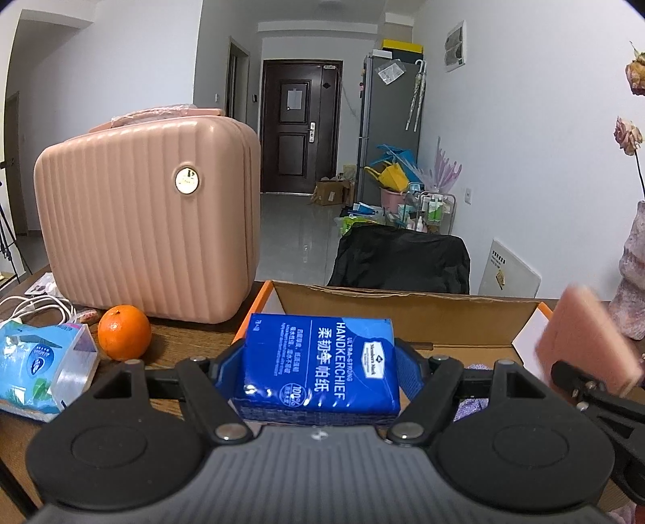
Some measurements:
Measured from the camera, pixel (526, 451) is 1.7 inches away.
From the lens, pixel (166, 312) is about 12.7 inches away.
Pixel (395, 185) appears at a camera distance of 93.0 inches.
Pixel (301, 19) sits 122.4 inches from the camera.
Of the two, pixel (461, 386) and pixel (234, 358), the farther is pixel (234, 358).
